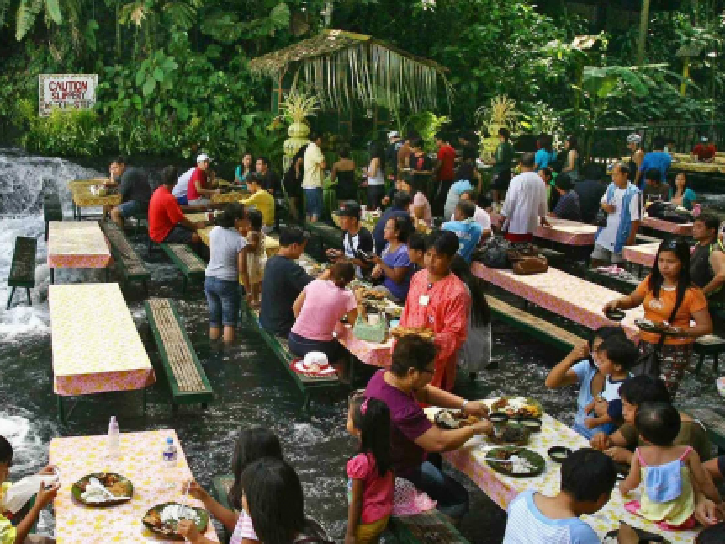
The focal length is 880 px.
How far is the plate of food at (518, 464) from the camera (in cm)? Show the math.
Opposite edges: (484, 458), (546, 465)
True size: about 39.0 cm
Size in the image = sqrt((546 - 484)^2 + (465 - 458)^2) = 62 px
Distance from the camera = focal length * true size / size in the image = 880 * 39.0 / 62 = 553.5 cm
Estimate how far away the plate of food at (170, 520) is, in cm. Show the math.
Opposite edges: (143, 516), (208, 525)
True size: about 36.3 cm
Size in the image = sqrt((208 - 143)^2 + (525 - 516)^2) = 66 px
Distance from the camera = focal length * true size / size in the image = 880 * 36.3 / 66 = 484.0 cm
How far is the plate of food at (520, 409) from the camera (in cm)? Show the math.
Opposite edges: (489, 407), (542, 407)
True size: about 37.4 cm
Size in the image = 542 - 489 = 53 px
Distance from the camera = focal length * true size / size in the image = 880 * 37.4 / 53 = 621.0 cm
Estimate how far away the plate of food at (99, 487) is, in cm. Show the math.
Opposite edges: (70, 488), (134, 488)
True size: about 37.9 cm
Size in the image = 134 - 70 = 64 px
Distance from the camera = focal length * true size / size in the image = 880 * 37.9 / 64 = 521.1 cm
